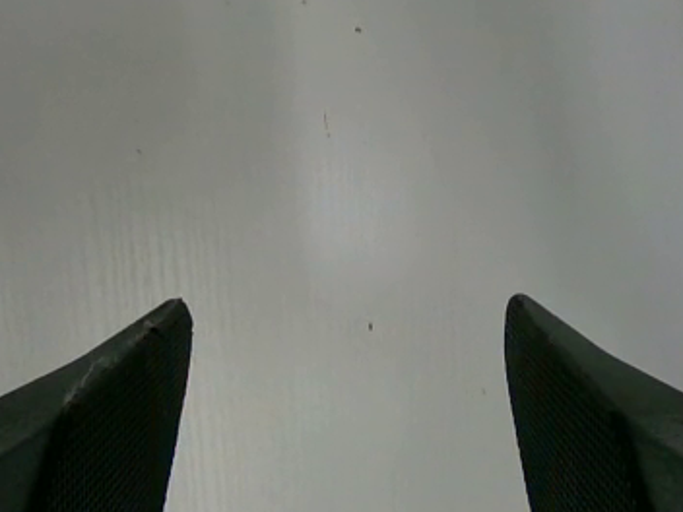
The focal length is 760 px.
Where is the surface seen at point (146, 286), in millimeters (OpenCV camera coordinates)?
(-78, 12, 304)

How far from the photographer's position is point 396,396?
0.37 m

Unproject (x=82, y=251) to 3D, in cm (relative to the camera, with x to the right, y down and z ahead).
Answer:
(-9.9, -0.2, 29.0)

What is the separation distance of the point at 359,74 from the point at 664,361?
280 millimetres

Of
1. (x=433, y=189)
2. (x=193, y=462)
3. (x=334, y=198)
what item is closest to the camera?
(x=193, y=462)

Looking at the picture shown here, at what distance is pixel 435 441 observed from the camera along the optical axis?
389mm

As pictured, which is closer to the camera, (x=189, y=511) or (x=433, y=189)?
(x=189, y=511)

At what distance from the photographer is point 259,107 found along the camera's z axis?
320 mm

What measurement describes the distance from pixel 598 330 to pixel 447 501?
13.4 cm

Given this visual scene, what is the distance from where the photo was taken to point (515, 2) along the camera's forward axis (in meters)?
0.39

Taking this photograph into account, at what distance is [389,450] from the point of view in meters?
0.37

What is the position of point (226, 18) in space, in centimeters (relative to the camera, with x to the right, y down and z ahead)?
(-4.8, -9.8, 30.9)

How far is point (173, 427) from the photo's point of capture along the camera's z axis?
0.447 ft

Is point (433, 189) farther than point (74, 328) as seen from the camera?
Yes

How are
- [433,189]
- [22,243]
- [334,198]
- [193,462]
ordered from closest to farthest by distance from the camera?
[22,243], [193,462], [334,198], [433,189]

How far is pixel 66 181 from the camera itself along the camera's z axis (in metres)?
0.28

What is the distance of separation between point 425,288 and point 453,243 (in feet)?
0.09

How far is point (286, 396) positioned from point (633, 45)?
0.934 ft

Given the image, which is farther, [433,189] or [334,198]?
[433,189]

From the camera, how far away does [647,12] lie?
0.44 m

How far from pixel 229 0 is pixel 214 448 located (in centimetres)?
18.8

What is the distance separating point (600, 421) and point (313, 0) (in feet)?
0.90

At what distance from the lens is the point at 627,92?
436 mm
